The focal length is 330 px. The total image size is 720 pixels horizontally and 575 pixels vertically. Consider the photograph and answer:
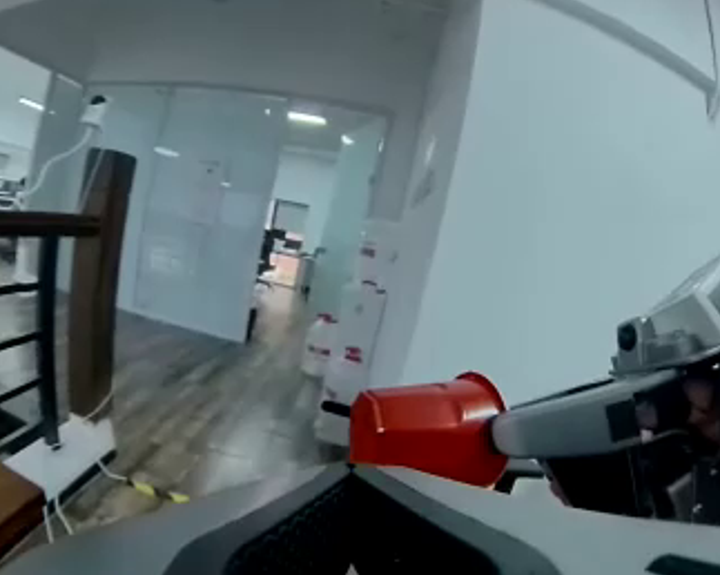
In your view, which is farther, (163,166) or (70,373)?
(163,166)

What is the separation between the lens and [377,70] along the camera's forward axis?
2693 mm

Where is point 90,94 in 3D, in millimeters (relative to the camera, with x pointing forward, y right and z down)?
(2810, -2936, -2163)

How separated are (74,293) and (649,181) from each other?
88.70 inches

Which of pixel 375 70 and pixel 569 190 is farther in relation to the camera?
pixel 375 70

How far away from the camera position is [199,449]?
1475 mm

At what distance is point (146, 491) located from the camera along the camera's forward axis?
109.7 centimetres

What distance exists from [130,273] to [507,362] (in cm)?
344.1

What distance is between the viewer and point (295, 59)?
266.1 cm

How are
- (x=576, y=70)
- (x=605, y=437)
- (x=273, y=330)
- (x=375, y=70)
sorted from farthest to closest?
(x=273, y=330)
(x=375, y=70)
(x=576, y=70)
(x=605, y=437)

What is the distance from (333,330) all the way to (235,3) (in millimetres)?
3029

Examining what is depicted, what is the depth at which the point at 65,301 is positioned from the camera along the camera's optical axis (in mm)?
2700

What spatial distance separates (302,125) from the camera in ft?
10.65

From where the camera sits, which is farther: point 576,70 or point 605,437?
point 576,70

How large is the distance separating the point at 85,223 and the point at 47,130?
306.7 centimetres

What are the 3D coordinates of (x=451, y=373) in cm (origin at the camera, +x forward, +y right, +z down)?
(110.1, 31.0, 28.9)

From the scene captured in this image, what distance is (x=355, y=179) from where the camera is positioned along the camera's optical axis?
3.11 metres

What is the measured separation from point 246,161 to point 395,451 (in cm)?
320.7

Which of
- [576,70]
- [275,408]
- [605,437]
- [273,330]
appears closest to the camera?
[605,437]

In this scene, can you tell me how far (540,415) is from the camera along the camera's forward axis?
0.15m

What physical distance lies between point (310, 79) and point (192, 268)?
206.5cm

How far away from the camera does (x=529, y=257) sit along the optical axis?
1056mm

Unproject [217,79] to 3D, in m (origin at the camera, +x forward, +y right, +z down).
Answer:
(2.722, -1.310, -1.961)
